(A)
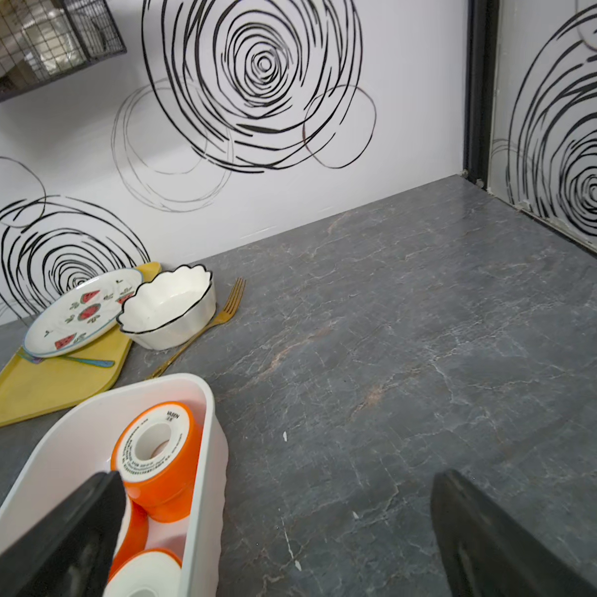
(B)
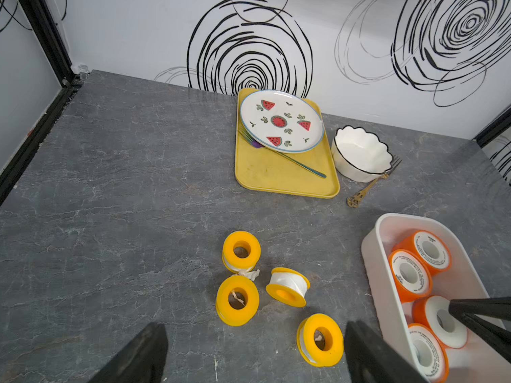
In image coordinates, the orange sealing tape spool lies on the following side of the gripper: right.
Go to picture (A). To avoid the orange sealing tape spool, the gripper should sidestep right.
